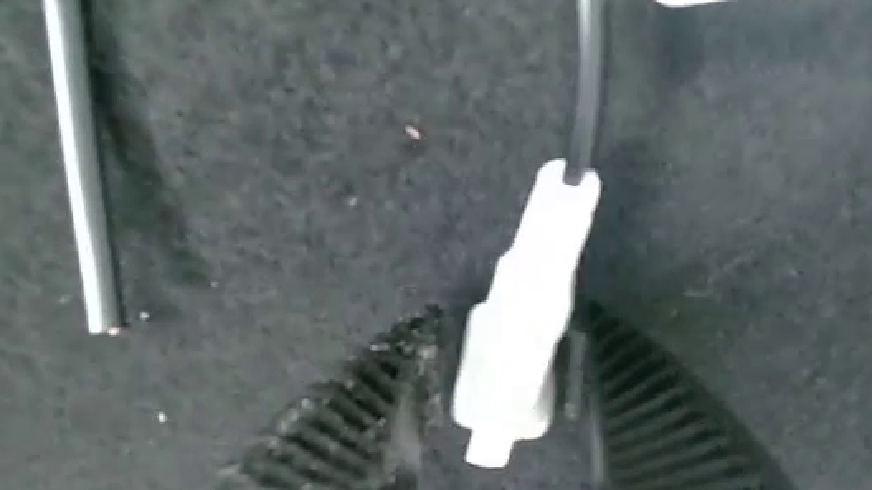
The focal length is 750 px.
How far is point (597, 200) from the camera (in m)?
0.113
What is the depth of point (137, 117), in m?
0.111
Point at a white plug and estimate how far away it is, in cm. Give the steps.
Pixel: (504, 385)
Opposite edges: (489, 466), (554, 161)
Span in the image = √((554 - 489)² + (466 - 161)²) = 312 px
True span ≈ 5.0 cm
Depth = focal length × true span / span in the image = 750 × 5.0 / 312 = 12.0 cm
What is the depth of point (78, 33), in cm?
10.4
